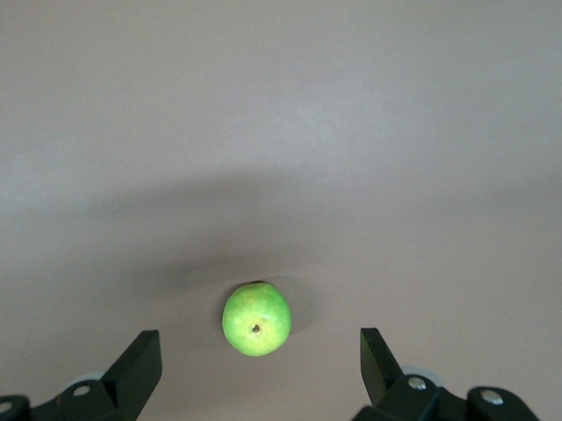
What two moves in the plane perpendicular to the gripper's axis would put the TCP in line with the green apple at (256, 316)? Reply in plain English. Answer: Shift 16 millimeters left and 77 millimeters down.
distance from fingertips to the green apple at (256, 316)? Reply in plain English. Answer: Roughly 212 millimeters.
